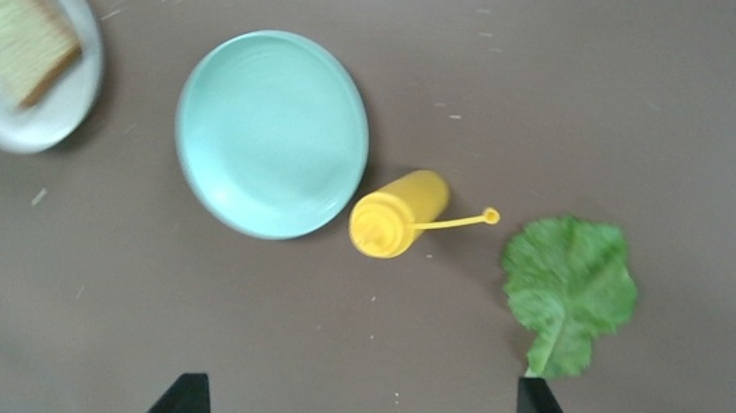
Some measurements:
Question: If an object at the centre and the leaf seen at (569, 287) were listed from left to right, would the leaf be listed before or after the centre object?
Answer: After

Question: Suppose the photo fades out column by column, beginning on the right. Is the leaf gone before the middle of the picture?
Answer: Yes

